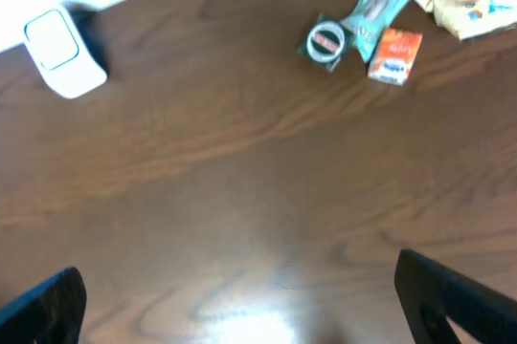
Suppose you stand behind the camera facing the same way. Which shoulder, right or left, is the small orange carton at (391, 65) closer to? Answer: right
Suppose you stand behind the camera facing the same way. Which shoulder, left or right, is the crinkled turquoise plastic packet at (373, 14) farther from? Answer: left
